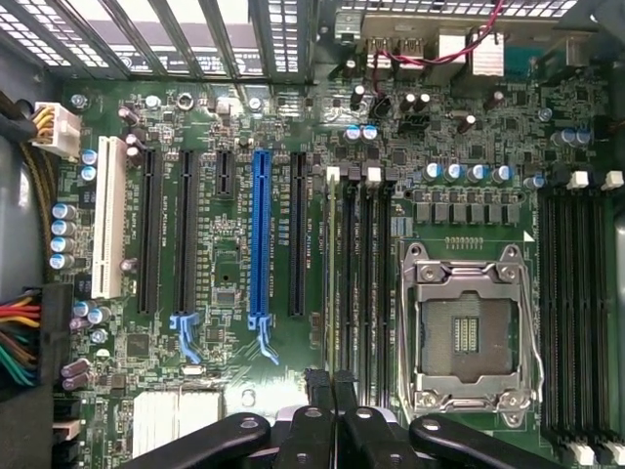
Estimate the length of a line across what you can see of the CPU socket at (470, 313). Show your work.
True span ≈ 8.4 cm
Endpoints: (469, 410), (472, 261)
Apparent span = sqrt((472 - 469)^2 + (410 - 261)^2) = 149 px
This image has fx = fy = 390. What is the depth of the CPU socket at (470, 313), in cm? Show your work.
Distance from the camera = focal length * true span / apparent span = 390 * 8.4 / 149 = 22.0 cm
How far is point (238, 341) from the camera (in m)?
0.215
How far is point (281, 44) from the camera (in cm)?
18.4
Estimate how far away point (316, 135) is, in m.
0.224
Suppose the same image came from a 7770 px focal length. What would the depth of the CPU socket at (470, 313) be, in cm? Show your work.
Distance from the camera = focal length * true span / apparent span = 7770 * 8.4 / 149 = 438.0 cm
